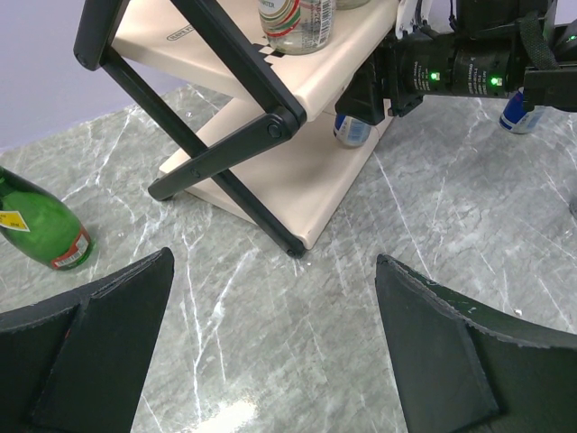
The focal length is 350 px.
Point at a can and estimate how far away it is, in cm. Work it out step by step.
Pixel: (517, 121)
Opposite edges: (508, 104), (536, 123)
Apparent size = √((536 − 508)² + (123 − 104)²) = 34 px
Real size ≈ 5.2 cm
Distance = focal length × real size / apparent size = 350 × 5.2 / 34 = 53.5 cm
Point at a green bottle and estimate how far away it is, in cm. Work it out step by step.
Pixel: (39, 225)
Opposite edges: (20, 250), (53, 196)
Apparent size = √((53 − 20)² + (250 − 196)²) = 63 px
Real size ≈ 6.9 cm
Distance = focal length × real size / apparent size = 350 × 6.9 / 63 = 38.3 cm
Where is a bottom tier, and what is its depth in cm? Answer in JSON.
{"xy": [301, 179], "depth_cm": 49.0}
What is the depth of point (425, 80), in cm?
36.3
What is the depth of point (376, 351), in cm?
37.8
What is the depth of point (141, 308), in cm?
11.9
